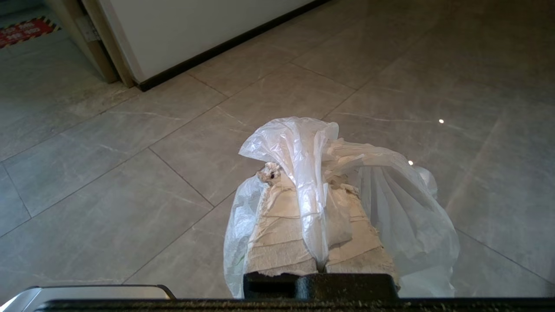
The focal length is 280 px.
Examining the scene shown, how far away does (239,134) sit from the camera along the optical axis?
1127mm

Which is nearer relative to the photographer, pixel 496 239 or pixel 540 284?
pixel 540 284

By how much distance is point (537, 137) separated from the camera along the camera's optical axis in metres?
1.056

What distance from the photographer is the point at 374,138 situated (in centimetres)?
108.2

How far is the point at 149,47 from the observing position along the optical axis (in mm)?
1297

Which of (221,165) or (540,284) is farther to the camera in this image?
(221,165)

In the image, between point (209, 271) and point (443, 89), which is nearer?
point (209, 271)

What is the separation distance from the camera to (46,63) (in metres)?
1.645

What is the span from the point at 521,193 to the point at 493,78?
0.716 m

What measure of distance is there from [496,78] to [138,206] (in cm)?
165.4

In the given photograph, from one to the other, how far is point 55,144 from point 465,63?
1947mm

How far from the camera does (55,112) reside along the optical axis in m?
1.292

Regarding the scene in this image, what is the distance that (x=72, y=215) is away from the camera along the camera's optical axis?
89.9 centimetres

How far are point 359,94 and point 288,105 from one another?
1.097ft

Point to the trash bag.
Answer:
(303,147)

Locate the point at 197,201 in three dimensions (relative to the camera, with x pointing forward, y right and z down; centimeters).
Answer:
(91.5, -26.0, 14.5)

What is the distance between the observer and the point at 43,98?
138.1 cm

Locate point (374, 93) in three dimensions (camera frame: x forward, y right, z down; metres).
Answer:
(1.281, 0.442, -0.293)
